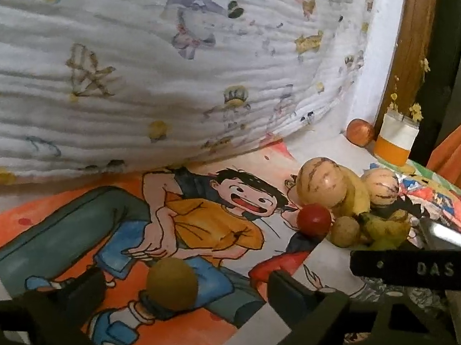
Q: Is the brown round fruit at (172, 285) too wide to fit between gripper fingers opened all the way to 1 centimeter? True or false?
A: true
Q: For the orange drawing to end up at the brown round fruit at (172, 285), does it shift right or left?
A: right
